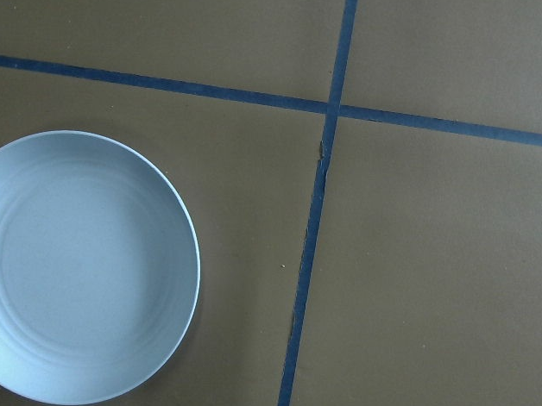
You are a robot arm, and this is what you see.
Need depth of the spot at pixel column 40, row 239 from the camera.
The spot at pixel column 40, row 239 is at a depth of 34.8 centimetres.

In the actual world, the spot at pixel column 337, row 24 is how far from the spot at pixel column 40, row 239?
From the spot at pixel column 337, row 24 to the spot at pixel column 40, row 239 it is 31.8 centimetres.

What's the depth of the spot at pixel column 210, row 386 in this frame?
The range from the camera to the spot at pixel column 210, row 386 is 35.3 centimetres.

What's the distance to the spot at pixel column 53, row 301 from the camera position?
The spot at pixel column 53, row 301 sits 34.8 centimetres from the camera.

